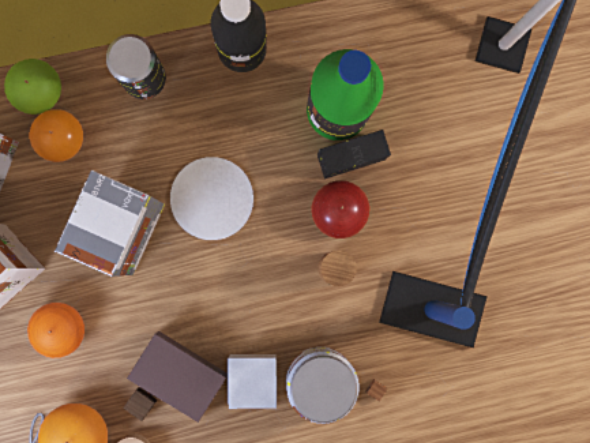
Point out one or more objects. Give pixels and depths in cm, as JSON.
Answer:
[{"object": "jar", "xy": [322, 385], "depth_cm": 126.2}, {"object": "bottle", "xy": [344, 94], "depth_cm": 114.4}]

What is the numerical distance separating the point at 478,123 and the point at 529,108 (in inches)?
11.95

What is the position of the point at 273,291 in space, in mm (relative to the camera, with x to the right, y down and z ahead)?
(-26, 84, 1366)

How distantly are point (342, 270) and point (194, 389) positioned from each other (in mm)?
223

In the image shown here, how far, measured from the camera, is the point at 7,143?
4.331 feet

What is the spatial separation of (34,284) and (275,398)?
32.1 cm

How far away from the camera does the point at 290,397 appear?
1.278 m

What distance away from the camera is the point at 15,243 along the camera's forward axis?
1323 mm

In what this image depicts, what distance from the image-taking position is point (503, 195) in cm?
111.2

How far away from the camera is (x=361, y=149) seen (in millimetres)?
1304

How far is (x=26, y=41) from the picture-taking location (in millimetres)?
2075

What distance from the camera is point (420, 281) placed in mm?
1355

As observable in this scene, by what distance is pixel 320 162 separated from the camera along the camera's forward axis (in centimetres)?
134.7

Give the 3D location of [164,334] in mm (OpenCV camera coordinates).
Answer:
(-156, 135, 1356)
